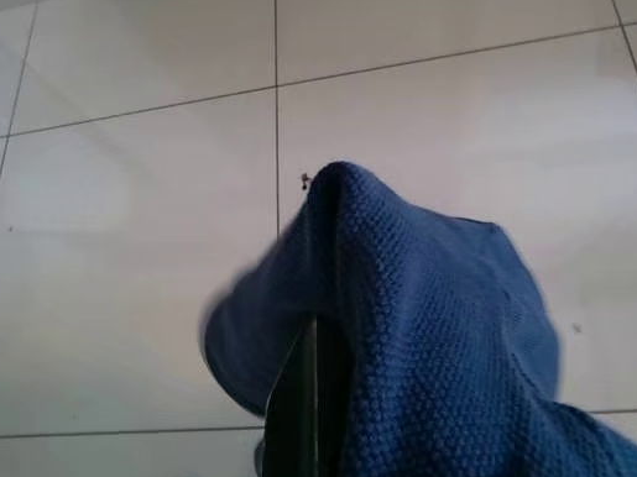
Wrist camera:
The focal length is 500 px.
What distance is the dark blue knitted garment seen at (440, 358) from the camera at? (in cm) Maybe 7.3 cm.
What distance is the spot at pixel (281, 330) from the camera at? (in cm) Maybe 11.7 cm.
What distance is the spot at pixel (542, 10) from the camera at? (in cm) Maybe 83.1 cm.
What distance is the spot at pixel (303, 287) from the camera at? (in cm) Maybe 9.8 cm.
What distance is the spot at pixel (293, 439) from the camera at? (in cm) Maybe 6.9 cm.
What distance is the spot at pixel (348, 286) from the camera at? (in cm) Maybe 8.2 cm.
